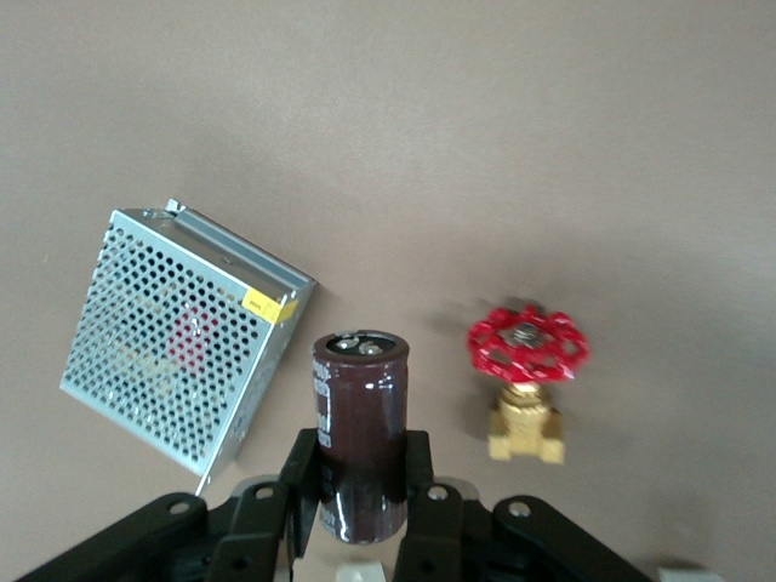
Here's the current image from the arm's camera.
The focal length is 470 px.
Is the perforated metal box near <192, 312> or the maroon capacitor bigger in real life? The perforated metal box.
To be at the maroon capacitor, must the perforated metal box near <192, 312> go farther from the camera or closer to it? Closer.
quick one: does the red-handled brass valve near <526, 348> move right or left to get to the maroon capacitor? Left.
Which way, left or right, should the maroon capacitor be dragged across the image to reach the perforated metal box near <192, 312>? Left.
What is the depth of the red-handled brass valve relative to the maroon capacitor, as seen from the camera: farther or closer? Farther.
